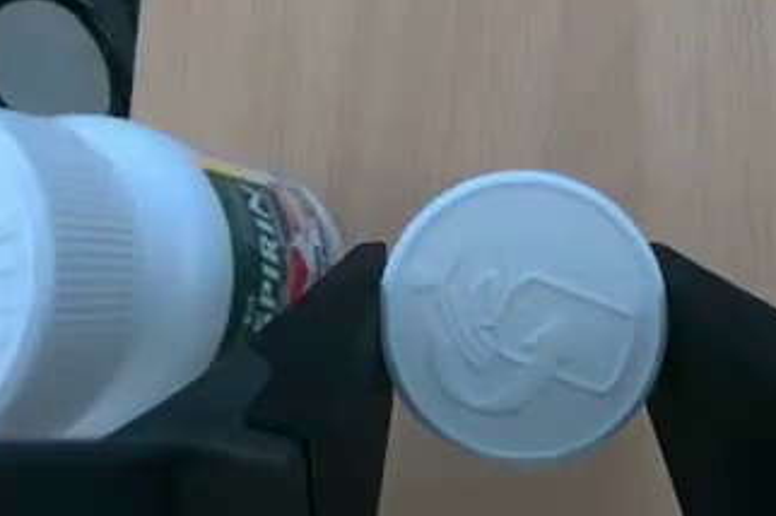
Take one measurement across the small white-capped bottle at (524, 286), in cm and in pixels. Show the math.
Real size: about 3.3 cm
Edges: (524, 172), (524, 459)
Size in pixels = 459 - 172 = 287 px
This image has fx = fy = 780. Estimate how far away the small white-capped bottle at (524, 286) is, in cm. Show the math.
Depth = focal length * real size / size in pixels = 780 * 3.3 / 287 = 9.0 cm
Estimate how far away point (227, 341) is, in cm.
10.6
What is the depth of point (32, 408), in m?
0.077
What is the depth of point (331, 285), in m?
0.091
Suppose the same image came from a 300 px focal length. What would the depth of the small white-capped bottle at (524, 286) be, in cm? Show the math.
Depth = focal length * real size / size in pixels = 300 * 3.3 / 287 = 3.4 cm
